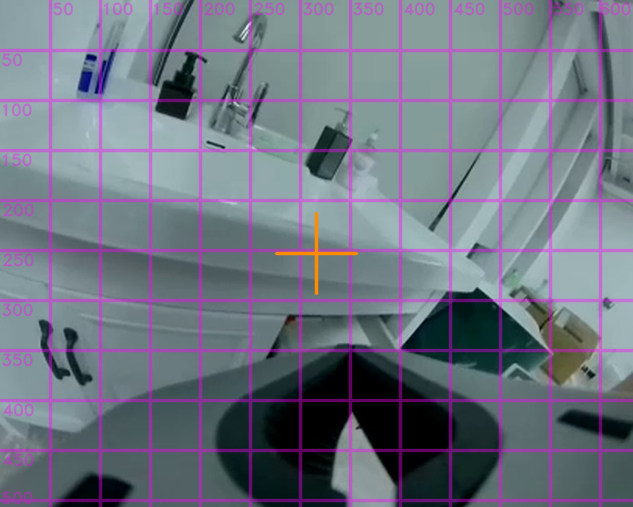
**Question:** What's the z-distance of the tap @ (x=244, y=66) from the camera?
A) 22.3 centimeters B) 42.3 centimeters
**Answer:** B

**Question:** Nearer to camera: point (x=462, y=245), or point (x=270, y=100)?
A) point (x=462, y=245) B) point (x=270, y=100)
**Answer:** B

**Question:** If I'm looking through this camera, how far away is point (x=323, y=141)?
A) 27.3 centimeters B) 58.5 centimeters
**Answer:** B

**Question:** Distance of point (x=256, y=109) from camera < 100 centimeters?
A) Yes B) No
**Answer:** A

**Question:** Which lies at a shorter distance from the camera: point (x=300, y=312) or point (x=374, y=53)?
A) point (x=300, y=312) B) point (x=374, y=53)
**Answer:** A

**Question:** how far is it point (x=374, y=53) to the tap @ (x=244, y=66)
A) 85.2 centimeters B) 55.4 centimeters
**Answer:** B

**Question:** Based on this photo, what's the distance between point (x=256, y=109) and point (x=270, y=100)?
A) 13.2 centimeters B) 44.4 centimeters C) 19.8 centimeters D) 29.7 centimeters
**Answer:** D

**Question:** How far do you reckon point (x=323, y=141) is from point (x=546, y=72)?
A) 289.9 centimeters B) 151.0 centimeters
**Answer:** B

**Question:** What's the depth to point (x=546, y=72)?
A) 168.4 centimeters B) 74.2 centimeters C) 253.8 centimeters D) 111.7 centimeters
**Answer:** B

